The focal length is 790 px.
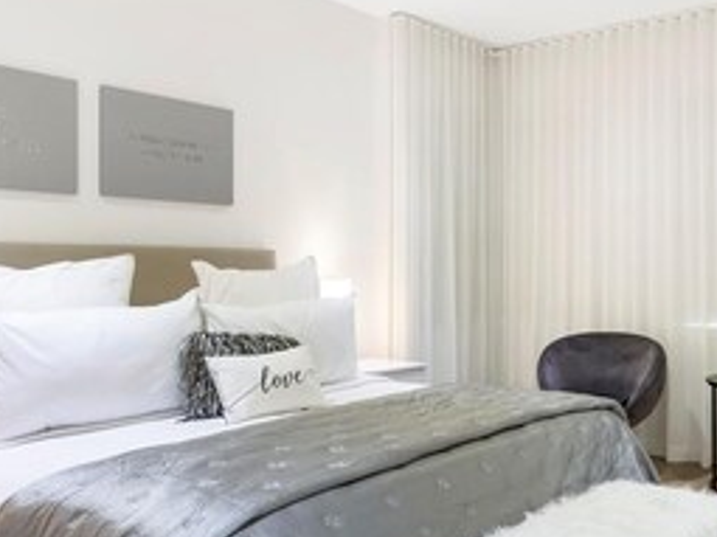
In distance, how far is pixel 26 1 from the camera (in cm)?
338

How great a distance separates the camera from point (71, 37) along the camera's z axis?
351 centimetres

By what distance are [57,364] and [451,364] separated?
290 centimetres

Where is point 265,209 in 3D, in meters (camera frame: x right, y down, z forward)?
(-0.45, -0.31, 4.24)

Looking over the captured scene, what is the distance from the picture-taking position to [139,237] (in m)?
3.74

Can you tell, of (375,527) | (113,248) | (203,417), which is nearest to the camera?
(375,527)

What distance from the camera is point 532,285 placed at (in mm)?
5280

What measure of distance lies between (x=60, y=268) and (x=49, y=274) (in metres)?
0.05

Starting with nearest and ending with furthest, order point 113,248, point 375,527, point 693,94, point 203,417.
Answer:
point 375,527
point 203,417
point 113,248
point 693,94

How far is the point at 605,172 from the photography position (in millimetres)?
4887

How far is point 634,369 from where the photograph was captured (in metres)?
4.34

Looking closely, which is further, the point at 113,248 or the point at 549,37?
the point at 549,37

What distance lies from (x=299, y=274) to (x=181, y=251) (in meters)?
0.54

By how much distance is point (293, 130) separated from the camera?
14.3ft

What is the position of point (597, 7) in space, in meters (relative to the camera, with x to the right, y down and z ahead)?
(1.42, -1.54, 4.47)

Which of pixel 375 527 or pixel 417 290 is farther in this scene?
pixel 417 290

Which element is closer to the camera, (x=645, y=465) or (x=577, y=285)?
(x=645, y=465)

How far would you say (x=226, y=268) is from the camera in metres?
3.95

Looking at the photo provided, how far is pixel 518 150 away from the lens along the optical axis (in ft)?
17.6

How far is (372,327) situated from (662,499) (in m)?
2.72

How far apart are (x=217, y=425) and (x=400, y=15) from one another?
300cm

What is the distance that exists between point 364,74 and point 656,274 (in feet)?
7.07

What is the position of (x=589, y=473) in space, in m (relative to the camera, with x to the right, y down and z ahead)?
(0.79, 0.70, 2.57)
